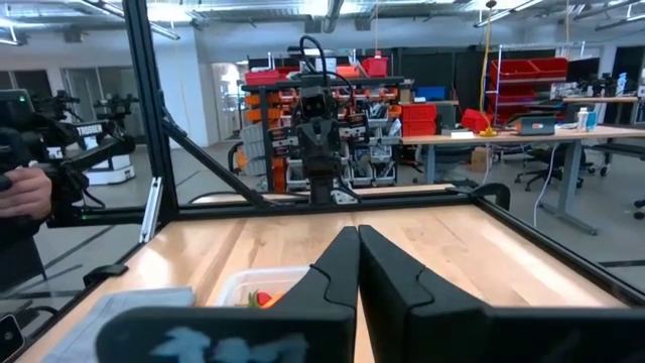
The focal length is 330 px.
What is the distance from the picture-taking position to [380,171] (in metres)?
2.187

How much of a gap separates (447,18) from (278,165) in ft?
11.237

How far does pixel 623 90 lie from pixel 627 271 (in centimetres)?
193.2

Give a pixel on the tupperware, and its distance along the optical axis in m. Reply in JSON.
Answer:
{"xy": [258, 285], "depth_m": 0.427}

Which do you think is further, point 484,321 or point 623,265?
point 623,265

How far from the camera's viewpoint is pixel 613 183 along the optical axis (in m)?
3.118

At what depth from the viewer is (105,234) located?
8.704ft

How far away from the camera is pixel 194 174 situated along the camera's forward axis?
3531mm

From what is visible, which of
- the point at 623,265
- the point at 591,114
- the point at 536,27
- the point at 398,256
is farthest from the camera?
the point at 536,27

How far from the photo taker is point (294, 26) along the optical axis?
453.8 centimetres

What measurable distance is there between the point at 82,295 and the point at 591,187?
3.815 meters

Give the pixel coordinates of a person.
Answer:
[25, 217]

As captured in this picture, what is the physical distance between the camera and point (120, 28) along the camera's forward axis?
4307 mm

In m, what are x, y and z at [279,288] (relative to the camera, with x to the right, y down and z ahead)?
(-0.059, 0.138, 0.426)

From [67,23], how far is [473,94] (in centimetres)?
512.5

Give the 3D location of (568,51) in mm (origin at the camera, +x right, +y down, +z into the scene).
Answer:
(2766, -1478, 3698)

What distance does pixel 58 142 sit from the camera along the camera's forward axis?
0.622m

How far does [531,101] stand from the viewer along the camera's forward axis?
342.9 cm

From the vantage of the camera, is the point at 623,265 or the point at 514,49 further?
the point at 514,49
